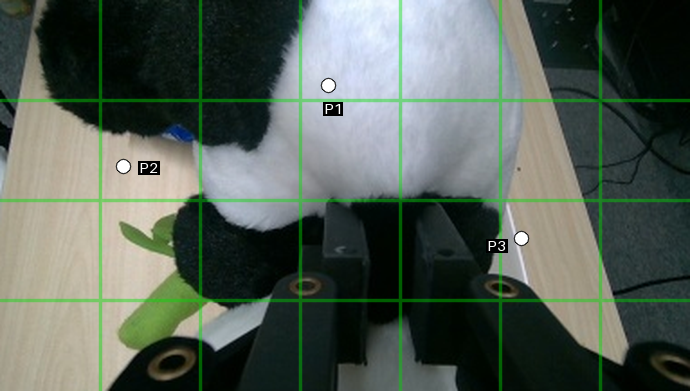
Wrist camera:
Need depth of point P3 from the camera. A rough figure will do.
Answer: 43 cm
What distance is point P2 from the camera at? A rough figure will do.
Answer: 37 cm
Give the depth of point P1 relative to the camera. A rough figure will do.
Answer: 10 cm
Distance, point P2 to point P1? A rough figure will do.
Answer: 34 cm
